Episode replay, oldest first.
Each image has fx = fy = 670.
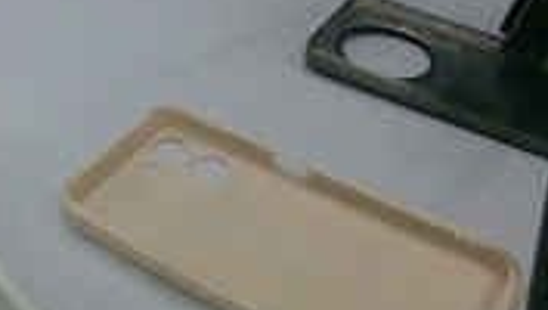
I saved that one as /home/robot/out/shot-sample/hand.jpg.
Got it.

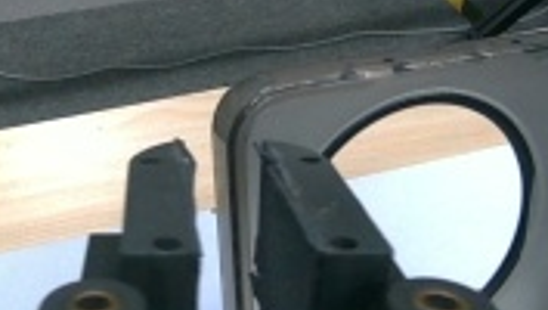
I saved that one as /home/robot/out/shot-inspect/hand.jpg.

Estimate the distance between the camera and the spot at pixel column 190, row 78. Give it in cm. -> around 141.6cm
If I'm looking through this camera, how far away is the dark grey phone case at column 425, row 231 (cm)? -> around 29.4cm
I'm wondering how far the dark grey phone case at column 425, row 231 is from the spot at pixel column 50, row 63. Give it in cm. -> around 126.4cm
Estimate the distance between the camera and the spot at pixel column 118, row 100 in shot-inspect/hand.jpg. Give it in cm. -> around 135.0cm
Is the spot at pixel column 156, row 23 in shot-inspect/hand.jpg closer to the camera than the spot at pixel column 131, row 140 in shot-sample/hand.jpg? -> no
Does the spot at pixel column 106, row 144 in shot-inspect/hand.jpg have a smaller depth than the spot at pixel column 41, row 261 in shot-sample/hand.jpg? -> no
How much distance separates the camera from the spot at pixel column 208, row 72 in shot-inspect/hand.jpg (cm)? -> around 143.2cm
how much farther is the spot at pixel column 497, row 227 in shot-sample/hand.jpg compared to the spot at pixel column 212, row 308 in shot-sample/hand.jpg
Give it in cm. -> around 5.5cm
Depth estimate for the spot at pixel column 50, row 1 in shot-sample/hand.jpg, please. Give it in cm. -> around 40.2cm
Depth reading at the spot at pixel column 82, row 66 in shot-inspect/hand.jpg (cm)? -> around 141.3cm
